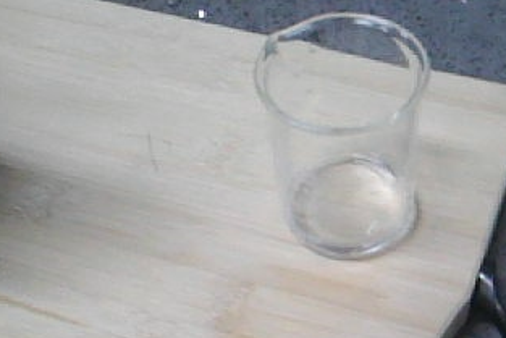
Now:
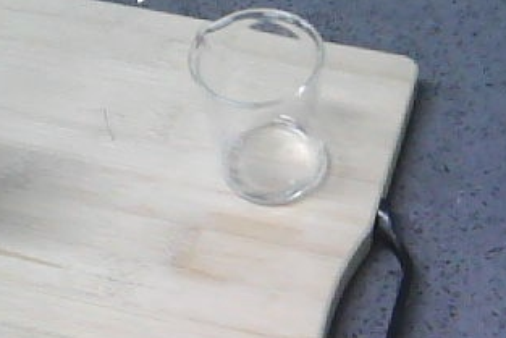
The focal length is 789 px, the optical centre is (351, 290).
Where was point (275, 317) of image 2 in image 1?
out of view
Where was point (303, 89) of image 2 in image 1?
[396, 115]
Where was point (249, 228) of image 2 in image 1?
[315, 287]
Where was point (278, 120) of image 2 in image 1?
[359, 156]
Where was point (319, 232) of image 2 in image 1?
[403, 296]
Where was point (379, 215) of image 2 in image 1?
[480, 279]
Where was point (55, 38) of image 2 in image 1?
[100, 50]
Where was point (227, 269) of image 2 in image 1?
[284, 337]
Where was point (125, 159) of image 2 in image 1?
[168, 194]
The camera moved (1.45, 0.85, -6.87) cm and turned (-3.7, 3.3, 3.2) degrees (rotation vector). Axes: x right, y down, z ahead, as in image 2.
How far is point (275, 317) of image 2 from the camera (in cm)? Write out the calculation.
In image 1: out of view, so can't triangulate
Depth ≈ 29.5 cm
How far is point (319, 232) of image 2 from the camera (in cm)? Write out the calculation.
In image 1: (403, 296)
Lens distortion: small
With the camera's turn undone = (403, 296) rotated by (3.7, -3.3, -3.2) degrees = (356, 243)
Parallax in x = 356 − 319 = 37 px
Pixels from centre = 356 − 351 = 5 px
Depth = (focal length × move right − pixels from centre × move ahead) / parallax = (789 × 1.45 − 5 × (-6.87)) / 37 = (1144.05 − (-34.35)) / 37 = 1178.4 / 37 = 31.8 cm
